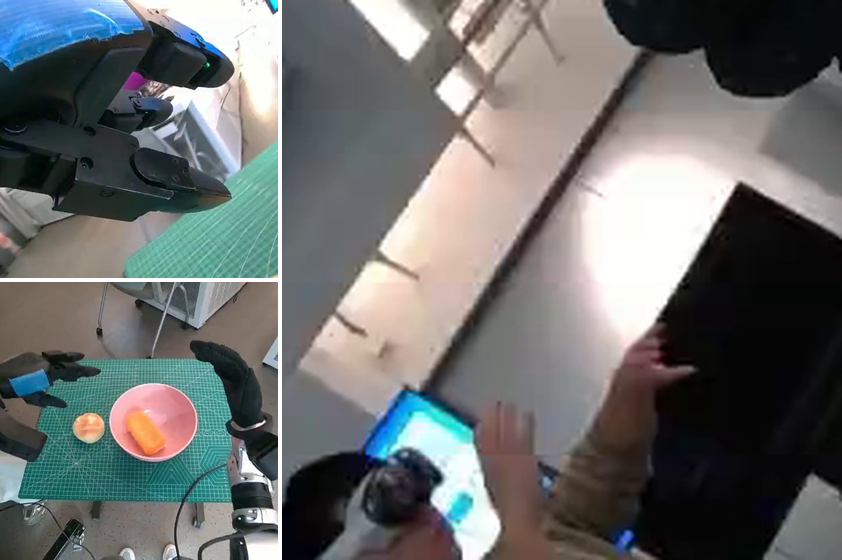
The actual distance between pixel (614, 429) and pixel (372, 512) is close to 1.0 feet.
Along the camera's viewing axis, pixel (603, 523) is 4.5 feet out.
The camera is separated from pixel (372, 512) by 4.2 feet.
